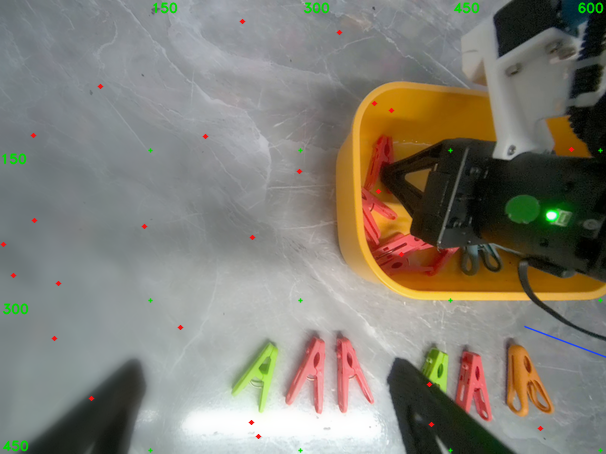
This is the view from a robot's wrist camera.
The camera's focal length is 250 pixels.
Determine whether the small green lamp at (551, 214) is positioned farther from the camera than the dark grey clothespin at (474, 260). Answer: no
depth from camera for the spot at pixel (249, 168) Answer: 24.4 cm
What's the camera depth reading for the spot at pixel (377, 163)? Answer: 26.1 cm
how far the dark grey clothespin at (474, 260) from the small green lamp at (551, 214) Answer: 14.9 cm
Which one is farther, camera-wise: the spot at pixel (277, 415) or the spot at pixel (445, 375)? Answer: the spot at pixel (445, 375)
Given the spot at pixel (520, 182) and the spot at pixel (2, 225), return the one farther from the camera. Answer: the spot at pixel (2, 225)
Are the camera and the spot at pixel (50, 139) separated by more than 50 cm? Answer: no
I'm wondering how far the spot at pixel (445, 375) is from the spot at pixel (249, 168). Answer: 25.9 cm
